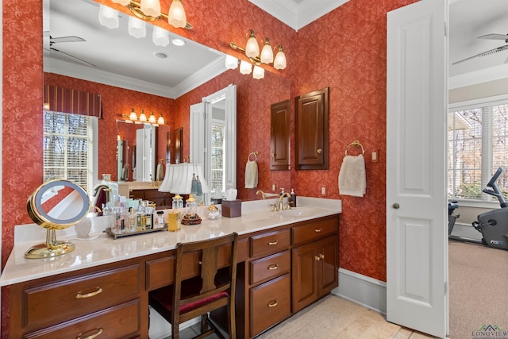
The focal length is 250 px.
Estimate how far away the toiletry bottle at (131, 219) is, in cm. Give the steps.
Edges: (131, 207), (131, 231)
True size ~ 15.8 cm
Apparent size = 231 - 207 = 24 px
Depth = focal length * true size / apparent size = 250 * 15.8 / 24 = 164.6 cm
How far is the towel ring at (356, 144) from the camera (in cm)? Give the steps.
Edges: (345, 151), (364, 151)
True size ~ 19.2 cm
Apparent size = 364 - 345 = 19 px
Depth = focal length * true size / apparent size = 250 * 19.2 / 19 = 252.6 cm
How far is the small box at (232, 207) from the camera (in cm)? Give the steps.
Edges: (221, 208), (241, 208)
True size ~ 18.2 cm
Apparent size = 241 - 221 = 20 px
Depth = focal length * true size / apparent size = 250 * 18.2 / 20 = 227.5 cm
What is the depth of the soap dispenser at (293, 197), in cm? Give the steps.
Edges: (292, 188), (293, 207)
True size ~ 22.2 cm
Apparent size = sqrt((293 - 292)**2 + (207 - 188)**2) = 19 px
Depth = focal length * true size / apparent size = 250 * 22.2 / 19 = 292.1 cm
